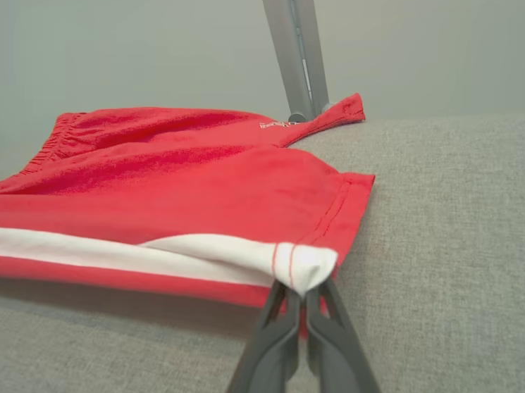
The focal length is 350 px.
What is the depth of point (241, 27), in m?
0.543
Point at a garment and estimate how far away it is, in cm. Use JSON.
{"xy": [156, 157], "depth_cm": 26.6}
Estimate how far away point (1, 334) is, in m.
0.196
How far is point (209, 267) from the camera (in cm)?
13.9
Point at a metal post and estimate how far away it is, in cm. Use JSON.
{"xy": [295, 55], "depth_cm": 55.6}
